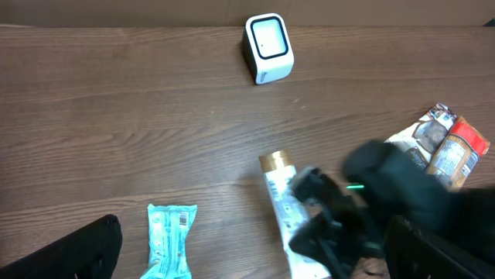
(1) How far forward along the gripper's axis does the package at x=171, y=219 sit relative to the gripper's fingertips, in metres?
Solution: 0.262m.
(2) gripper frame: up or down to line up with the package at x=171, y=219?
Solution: Down.
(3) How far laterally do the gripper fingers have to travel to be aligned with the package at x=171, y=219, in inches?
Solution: Left 5.3in.
